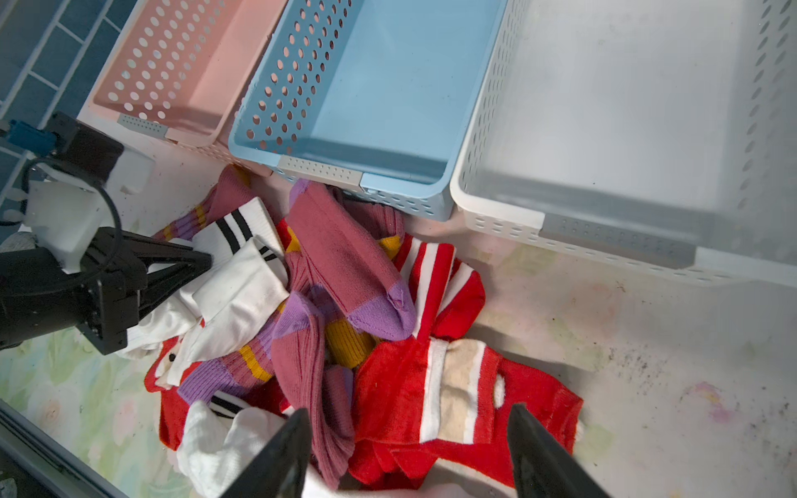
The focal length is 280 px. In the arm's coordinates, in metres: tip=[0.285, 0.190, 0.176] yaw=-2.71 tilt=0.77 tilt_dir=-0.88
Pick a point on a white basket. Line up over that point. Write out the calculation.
White basket: at (627, 159)
Where the gripper would land: (445, 375)
Offset right in the image ≈ 0.166 m
Offset up in the image ≈ 0.172 m
Image right, in the arm's axes = (cos(yaw), sin(yaw)) = (cos(-2.71), sin(-2.71)) = (-0.908, -0.418)
Image up, in the arm's axes = (-sin(yaw), cos(yaw)) = (0.418, -0.908)
Move = offset right × image right + offset up × image up = 0.166 × (-0.908, -0.418) + 0.172 × (0.418, -0.908) = (-0.079, -0.226) m
Target = tip + move = (0.285, 0.190) + (-0.079, -0.226) = (0.206, -0.036) m
Distance to move = √((-0.079)² + (-0.226)²) = 0.239 m
Already lined up (within 0.02 m)? 0.239 ≥ 0.02, so no
